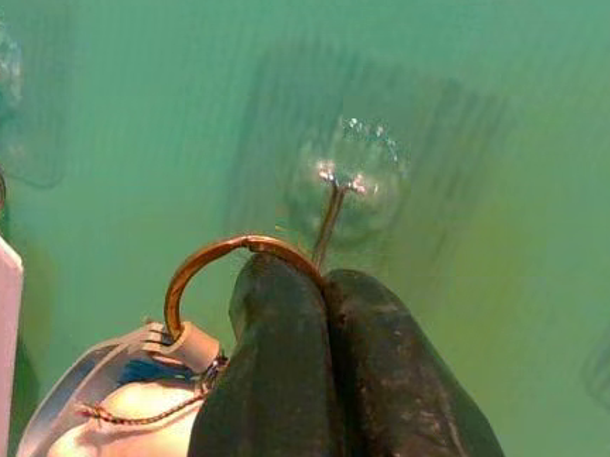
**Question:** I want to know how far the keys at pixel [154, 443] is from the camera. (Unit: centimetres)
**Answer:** 10.1 centimetres

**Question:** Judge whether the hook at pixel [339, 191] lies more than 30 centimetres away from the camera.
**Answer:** no

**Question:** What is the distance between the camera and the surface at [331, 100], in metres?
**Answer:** 0.148 metres

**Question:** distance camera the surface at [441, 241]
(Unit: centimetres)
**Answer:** 15.1 centimetres

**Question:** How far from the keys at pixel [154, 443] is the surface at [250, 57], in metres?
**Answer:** 0.098 metres

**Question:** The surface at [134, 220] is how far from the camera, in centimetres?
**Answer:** 17.3 centimetres

